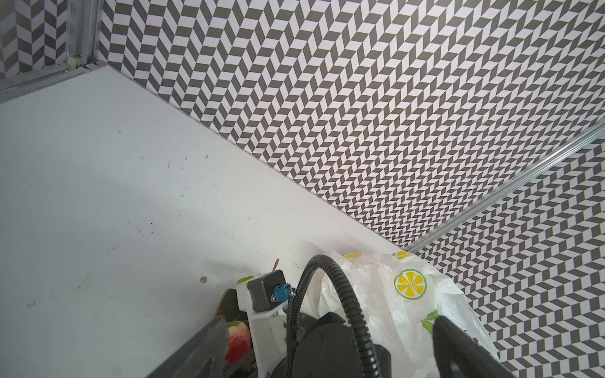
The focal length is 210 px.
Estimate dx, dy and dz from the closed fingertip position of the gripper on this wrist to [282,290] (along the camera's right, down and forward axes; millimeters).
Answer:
(-42, 35, 133)

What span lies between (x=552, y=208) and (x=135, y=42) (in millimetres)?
1188

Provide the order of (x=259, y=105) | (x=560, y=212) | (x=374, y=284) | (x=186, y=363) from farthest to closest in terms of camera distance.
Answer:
(x=560, y=212) → (x=259, y=105) → (x=374, y=284) → (x=186, y=363)

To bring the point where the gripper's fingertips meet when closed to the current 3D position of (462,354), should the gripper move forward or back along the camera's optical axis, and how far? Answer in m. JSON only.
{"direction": "back", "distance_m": 0.023}

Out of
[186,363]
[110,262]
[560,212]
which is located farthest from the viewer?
[560,212]

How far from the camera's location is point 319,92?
1.772 ft

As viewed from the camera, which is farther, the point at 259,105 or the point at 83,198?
the point at 259,105

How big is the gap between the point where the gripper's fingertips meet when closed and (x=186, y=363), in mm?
51

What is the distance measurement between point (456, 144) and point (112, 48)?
0.905 m

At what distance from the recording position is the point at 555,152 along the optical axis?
0.718 m

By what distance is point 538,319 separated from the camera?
1.976 feet

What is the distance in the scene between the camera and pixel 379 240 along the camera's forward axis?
876mm

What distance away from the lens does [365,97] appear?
22.03 inches

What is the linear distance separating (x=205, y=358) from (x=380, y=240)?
85.6cm

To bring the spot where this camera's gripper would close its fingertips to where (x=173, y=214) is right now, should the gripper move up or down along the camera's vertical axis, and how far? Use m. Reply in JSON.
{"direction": "up", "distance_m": 0.034}

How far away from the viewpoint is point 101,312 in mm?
251

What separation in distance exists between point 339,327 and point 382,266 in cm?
30.7

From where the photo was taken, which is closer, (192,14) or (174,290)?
(174,290)

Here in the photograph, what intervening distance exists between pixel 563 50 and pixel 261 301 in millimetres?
870

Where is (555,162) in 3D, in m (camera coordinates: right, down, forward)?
(0.775, -0.137, 0.707)

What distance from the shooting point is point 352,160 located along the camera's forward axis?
0.676 m

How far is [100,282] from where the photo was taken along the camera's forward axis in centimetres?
26.4

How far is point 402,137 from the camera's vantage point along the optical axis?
0.643m

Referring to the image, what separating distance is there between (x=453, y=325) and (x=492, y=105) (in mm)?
747

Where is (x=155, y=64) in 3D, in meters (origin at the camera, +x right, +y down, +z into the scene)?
(-0.371, -0.290, 0.469)

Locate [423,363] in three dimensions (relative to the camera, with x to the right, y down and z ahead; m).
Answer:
(0.146, 0.217, 0.309)

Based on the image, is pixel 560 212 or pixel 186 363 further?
pixel 560 212
